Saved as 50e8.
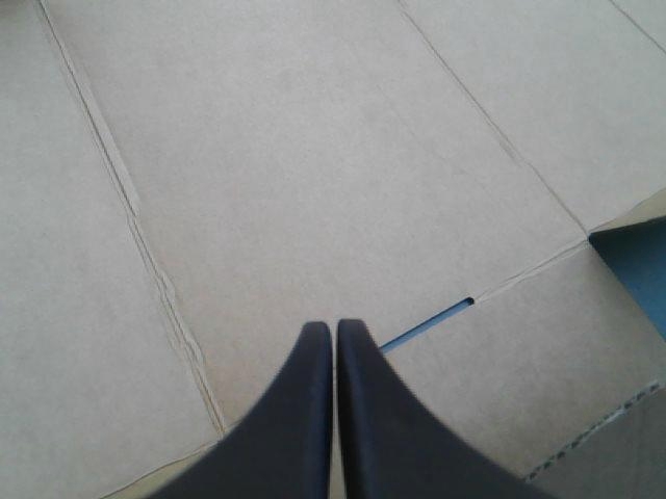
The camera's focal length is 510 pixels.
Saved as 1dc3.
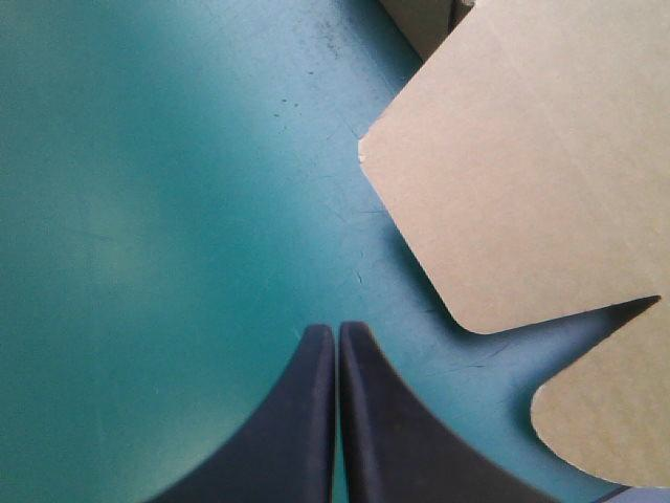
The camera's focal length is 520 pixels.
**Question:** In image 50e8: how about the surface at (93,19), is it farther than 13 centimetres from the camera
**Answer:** yes

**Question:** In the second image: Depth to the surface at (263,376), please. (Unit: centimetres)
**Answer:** Somewhere near 33.2 centimetres.

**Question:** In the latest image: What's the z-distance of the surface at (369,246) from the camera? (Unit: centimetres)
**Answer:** I'd say 34.6 centimetres.

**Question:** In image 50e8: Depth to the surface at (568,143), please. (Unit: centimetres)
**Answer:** The depth is 25.8 centimetres.

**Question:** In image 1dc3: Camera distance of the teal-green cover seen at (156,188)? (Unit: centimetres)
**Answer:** Its depth is about 38.6 centimetres.

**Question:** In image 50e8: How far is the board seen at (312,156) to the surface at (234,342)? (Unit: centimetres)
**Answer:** That's roughly 9.8 centimetres.

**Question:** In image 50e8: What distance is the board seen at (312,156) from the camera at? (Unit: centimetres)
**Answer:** Approximately 25.8 centimetres.

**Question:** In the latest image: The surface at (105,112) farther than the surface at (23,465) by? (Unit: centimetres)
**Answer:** About 7.4 centimetres.

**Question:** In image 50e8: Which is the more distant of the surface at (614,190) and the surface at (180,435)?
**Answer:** Farther: the surface at (614,190)

